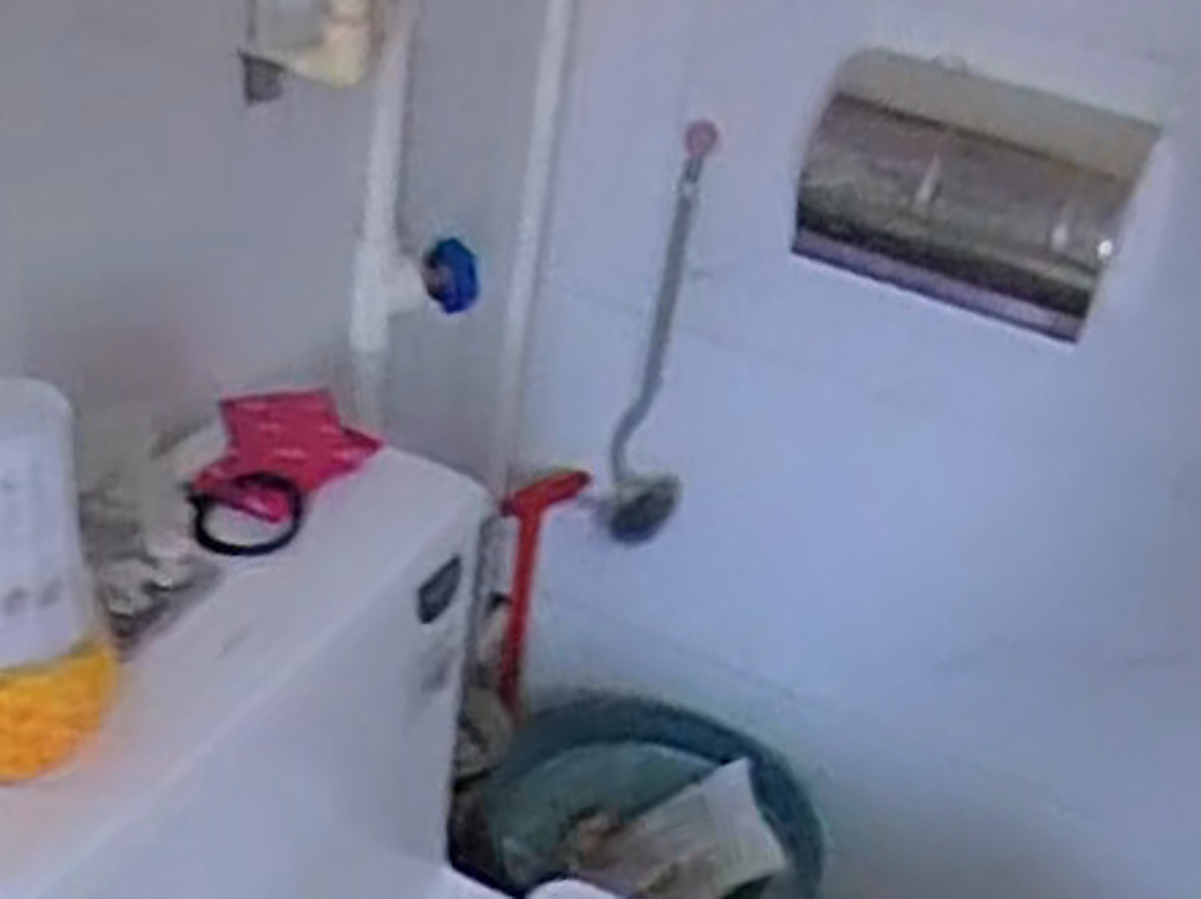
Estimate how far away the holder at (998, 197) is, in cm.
116.0
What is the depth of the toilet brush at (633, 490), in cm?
139.5
